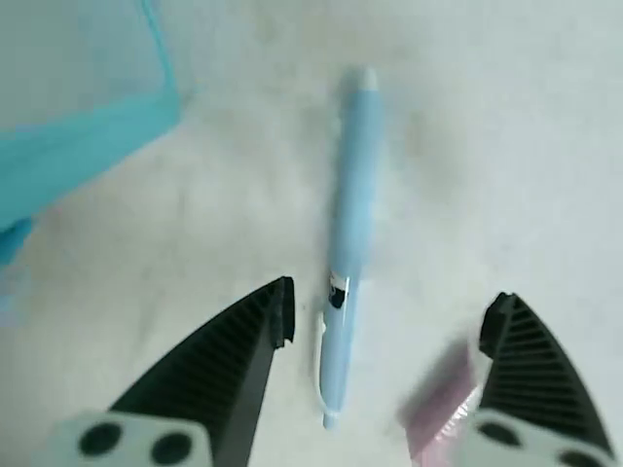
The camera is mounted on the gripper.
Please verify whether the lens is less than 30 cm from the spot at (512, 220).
yep
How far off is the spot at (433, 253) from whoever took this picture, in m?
Its depth is about 0.176 m.
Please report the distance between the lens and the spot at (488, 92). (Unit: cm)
15.0 cm.
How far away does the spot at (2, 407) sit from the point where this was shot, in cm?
21.7 cm from the camera.
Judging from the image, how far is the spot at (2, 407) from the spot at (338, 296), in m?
I get 0.181 m.
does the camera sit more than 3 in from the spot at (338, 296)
yep
